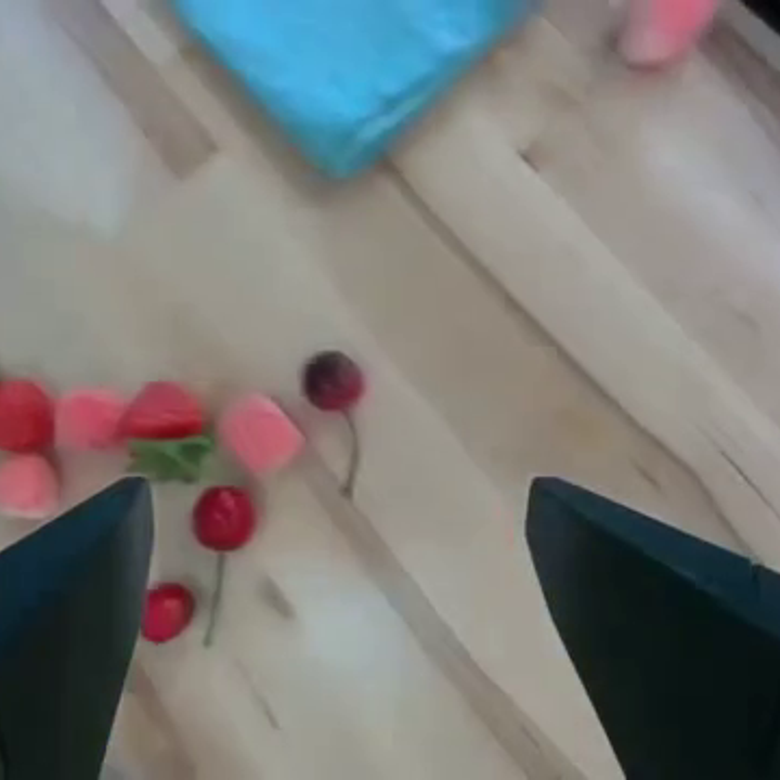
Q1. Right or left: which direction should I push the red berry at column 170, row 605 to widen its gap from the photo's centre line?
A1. left

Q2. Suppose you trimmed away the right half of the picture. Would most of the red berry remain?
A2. yes

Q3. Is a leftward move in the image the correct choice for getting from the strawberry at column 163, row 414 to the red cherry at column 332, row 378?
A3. no

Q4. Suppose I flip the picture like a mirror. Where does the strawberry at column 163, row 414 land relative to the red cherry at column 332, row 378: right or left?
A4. right

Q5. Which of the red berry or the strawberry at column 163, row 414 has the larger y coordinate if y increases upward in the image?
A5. the strawberry

